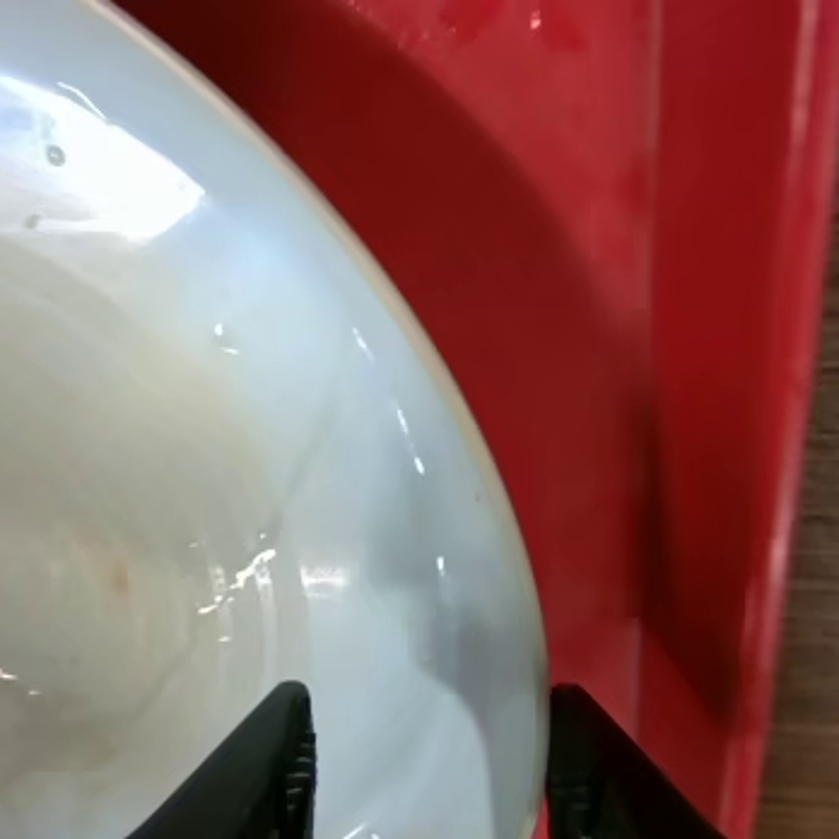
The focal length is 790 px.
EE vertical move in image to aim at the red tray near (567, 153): up
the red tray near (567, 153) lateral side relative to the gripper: right
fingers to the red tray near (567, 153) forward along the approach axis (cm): 2
